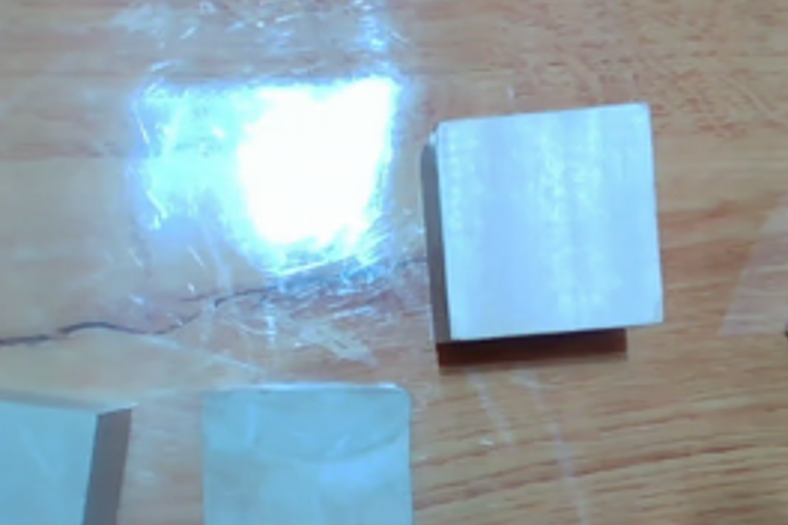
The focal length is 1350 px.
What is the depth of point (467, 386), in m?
0.43
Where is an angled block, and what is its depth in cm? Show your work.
Position in the image: (538, 177)
Endpoints: (427, 232), (656, 214)
Span in pixels = sqrt((656 - 427)^2 + (232 - 214)^2) = 230 px
Real span: about 6.2 cm
Distance = focal length * real span / span in pixels = 1350 * 6.2 / 230 = 36.4 cm
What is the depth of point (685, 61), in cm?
42.4
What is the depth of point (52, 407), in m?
0.38
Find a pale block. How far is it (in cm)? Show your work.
Position in the image: (305, 442)
Endpoints: (204, 495), (410, 495)
Span in pixels = 410 - 204 = 206 px
Real span: about 5.6 cm
Distance = focal length * real span / span in pixels = 1350 * 5.6 / 206 = 36.7 cm
